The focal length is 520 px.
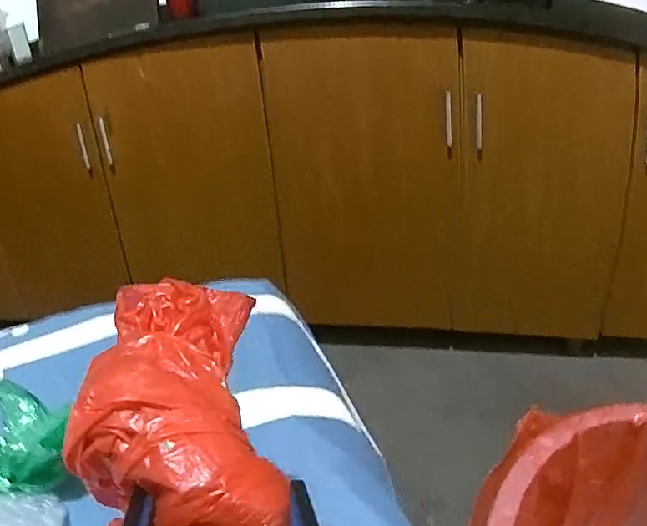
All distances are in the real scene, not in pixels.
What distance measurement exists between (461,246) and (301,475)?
877mm

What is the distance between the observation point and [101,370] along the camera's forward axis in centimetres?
11.7

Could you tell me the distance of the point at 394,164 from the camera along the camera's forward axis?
1001 millimetres

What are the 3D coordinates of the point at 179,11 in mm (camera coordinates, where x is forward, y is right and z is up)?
(1339, -374, 757)

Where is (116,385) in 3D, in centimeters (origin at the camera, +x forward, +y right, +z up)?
(11.1, -4.8, -2.8)

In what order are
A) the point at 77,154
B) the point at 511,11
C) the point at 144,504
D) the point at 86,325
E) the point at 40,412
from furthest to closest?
the point at 77,154 > the point at 511,11 > the point at 86,325 > the point at 40,412 > the point at 144,504

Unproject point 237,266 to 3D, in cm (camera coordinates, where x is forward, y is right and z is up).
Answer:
(113.5, -19.0, -0.7)

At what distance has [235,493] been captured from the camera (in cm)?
9.6

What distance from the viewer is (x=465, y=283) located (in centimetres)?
109.8

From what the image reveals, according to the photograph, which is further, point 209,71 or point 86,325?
point 209,71

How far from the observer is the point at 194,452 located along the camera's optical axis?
0.099 metres

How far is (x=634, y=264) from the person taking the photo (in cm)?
101.3

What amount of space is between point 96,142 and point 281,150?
1.330ft

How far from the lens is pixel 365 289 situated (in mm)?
1131

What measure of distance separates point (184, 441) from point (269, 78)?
0.940 meters

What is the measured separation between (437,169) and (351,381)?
0.490 m

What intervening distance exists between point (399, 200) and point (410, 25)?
35.3 cm

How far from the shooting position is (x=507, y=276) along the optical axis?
107.4cm

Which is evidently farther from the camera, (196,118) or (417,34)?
(196,118)

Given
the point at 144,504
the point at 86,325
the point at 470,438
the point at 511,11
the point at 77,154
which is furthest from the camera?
the point at 77,154

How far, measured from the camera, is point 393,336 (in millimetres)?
1247

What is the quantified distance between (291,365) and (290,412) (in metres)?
0.052
